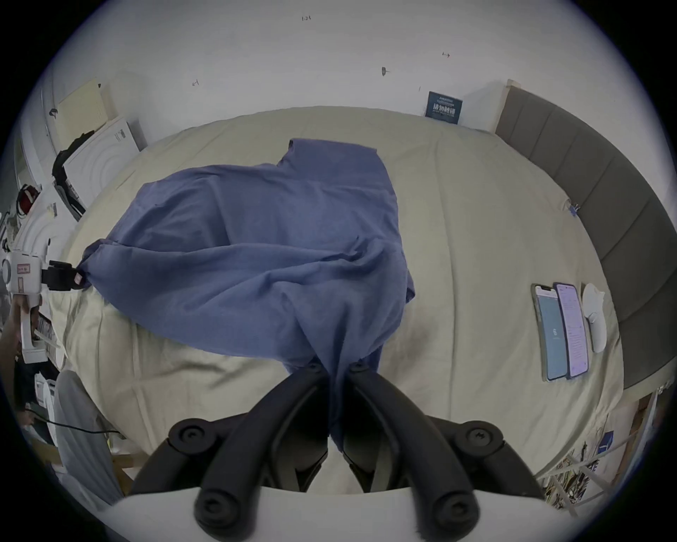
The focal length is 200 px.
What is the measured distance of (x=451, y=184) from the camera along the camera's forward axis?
0.31m

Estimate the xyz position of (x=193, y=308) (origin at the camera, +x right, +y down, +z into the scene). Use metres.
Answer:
(-0.145, 0.038, 0.164)

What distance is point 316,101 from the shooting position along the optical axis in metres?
0.72

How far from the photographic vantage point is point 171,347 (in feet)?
0.54

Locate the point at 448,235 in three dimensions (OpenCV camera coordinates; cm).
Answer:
(15.2, -5.0, 24.8)

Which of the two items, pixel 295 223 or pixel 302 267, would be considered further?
pixel 295 223

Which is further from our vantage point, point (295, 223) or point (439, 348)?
point (295, 223)

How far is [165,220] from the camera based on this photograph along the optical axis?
0.25 meters

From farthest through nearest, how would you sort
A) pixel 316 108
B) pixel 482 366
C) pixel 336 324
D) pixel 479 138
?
pixel 316 108 > pixel 479 138 > pixel 482 366 > pixel 336 324

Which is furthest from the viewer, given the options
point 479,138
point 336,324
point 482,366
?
point 479,138

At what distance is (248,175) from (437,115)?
965mm

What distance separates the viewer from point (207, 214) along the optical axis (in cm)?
25.1

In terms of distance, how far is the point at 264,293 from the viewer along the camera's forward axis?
0.549ft

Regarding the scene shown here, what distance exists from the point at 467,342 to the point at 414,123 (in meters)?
0.68

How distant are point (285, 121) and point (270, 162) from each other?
0.33 metres

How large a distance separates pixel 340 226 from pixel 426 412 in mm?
206

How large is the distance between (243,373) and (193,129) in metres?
1.16

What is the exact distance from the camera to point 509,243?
0.24 meters

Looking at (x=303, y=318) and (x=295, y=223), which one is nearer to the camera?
(x=303, y=318)

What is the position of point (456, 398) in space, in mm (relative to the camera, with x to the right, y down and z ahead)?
(114, 123, 147)

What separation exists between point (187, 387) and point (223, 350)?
7.1cm

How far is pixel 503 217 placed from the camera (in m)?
0.27

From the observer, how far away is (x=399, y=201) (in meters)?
0.28
